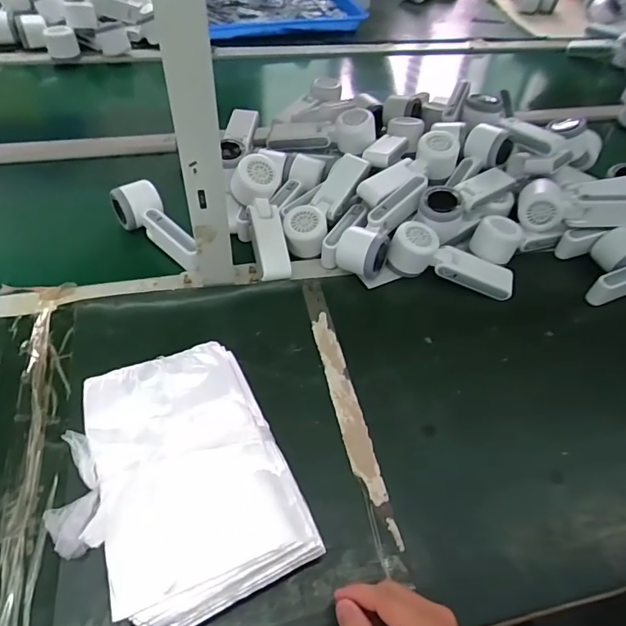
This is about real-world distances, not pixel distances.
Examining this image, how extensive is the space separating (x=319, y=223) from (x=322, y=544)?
1.248ft

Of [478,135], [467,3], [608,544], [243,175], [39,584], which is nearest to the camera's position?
[39,584]

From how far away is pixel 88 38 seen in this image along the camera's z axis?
3.177 feet

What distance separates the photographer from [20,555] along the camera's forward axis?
1.308 feet

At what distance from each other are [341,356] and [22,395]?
340 millimetres

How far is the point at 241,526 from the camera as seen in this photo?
38.3 cm

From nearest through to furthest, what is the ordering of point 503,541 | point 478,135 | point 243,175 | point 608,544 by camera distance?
point 608,544
point 503,541
point 243,175
point 478,135

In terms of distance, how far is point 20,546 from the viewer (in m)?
0.40

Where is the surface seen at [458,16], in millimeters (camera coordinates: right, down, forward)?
(418, -852, 1363)

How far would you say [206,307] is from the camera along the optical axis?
563mm

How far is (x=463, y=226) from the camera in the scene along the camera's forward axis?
64.0 centimetres

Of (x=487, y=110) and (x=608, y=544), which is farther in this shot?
(x=487, y=110)

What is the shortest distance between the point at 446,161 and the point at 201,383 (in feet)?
1.48

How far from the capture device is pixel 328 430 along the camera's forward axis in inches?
19.32

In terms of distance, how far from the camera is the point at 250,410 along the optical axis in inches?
18.04

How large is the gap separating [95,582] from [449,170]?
2.091ft

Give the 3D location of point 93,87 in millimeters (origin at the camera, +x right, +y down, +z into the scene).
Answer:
(-475, -489, 1027)

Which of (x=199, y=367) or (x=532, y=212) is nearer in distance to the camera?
(x=199, y=367)

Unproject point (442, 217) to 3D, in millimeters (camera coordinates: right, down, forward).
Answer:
(167, -123, 612)

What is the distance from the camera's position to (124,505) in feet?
1.24

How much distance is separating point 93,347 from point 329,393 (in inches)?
10.45

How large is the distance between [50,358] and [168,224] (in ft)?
0.71

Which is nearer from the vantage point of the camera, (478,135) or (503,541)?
(503,541)
